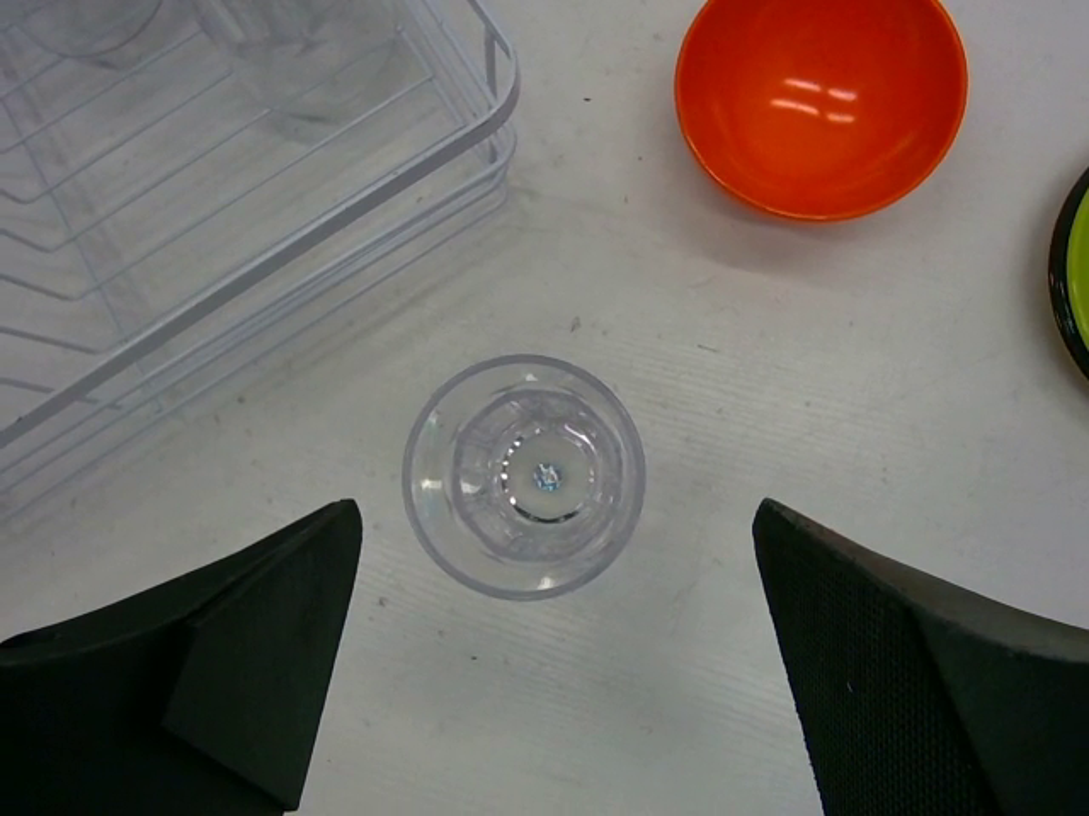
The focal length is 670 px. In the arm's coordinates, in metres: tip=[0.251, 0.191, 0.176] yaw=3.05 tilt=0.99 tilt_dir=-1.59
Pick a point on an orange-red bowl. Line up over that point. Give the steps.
Orange-red bowl: at (822, 106)
Spot straight below the gripper: (595, 496)
Error right in the picture: about 0.104 m
Error up in the picture: about 0.170 m
Picture right, in the arm's axes = (cos(yaw), sin(yaw)) = (cos(3.05), sin(3.05)) = (-0.996, 0.091)
Picture up, in the arm's axes = (-sin(yaw), cos(yaw)) = (-0.091, -0.996)
Move = error right * picture right + error up * picture up = 0.104 * (-0.996, 0.091) + 0.170 * (-0.091, -0.996) = (-0.119, -0.160) m
Target = tip + move = (0.251, 0.191) + (-0.119, -0.160) = (0.132, 0.031) m
Distance to move = sqrt((-0.119)^2 + (-0.160)^2) = 0.199 m
Lined up to begin with (within 0.02 m)? 0.199 >= 0.02, so no
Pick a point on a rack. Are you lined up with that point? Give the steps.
Rack: at (188, 225)
Spot straight below the gripper: (595, 496)
Error right in the picture: about -0.209 m
Error up in the picture: about 0.140 m
Picture right, in the arm's axes = (cos(yaw), sin(yaw)) = (cos(3.05), sin(3.05)) = (-0.996, 0.091)
Picture up, in the arm's axes = (-sin(yaw), cos(yaw)) = (-0.091, -0.996)
Move = error right * picture right + error up * picture up = -0.209 * (-0.996, 0.091) + 0.140 * (-0.091, -0.996) = (0.195, -0.158) m
Target = tip + move = (0.251, 0.191) + (0.195, -0.158) = (0.446, 0.033) m
Distance to move = sqrt(0.195^2 + (-0.158)^2) = 0.251 m
Lined up (within 0.02 m)? 0.251 >= 0.02, so no
